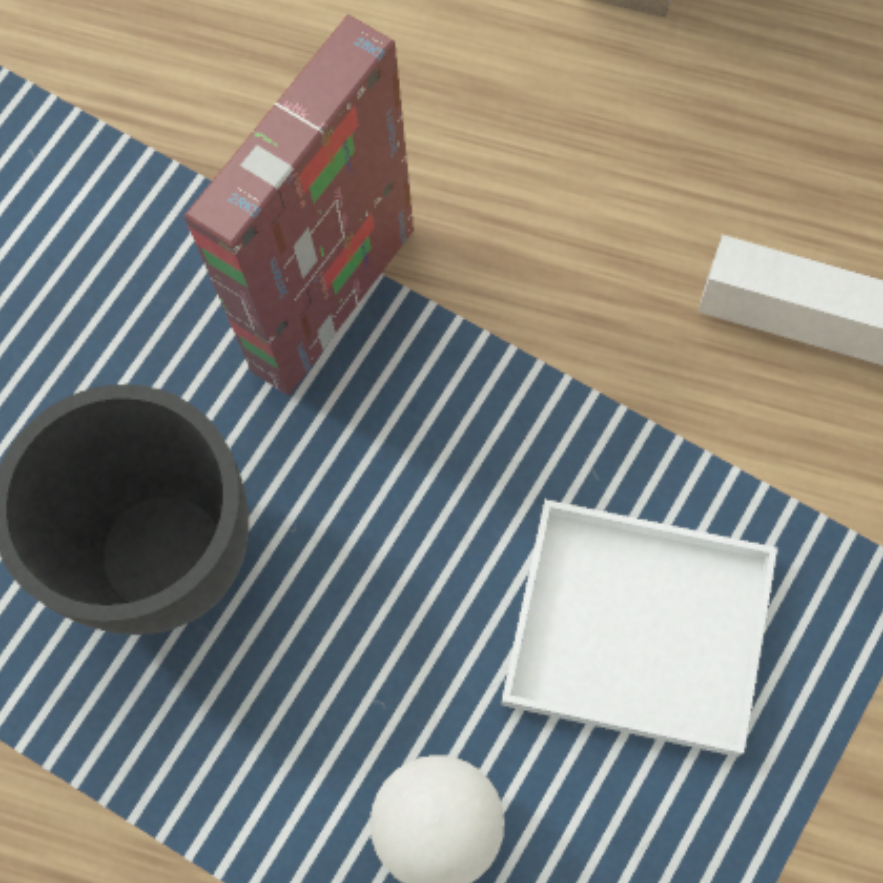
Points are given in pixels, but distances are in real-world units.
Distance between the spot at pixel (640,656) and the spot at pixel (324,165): 180 millimetres
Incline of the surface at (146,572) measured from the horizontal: 0°
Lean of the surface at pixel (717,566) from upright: 90°
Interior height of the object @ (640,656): 8 millimetres
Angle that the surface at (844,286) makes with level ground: 0°
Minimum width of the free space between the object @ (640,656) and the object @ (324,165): 94 millimetres
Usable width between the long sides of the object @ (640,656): 63 millimetres
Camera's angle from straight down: 20°
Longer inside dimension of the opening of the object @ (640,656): 72 millimetres
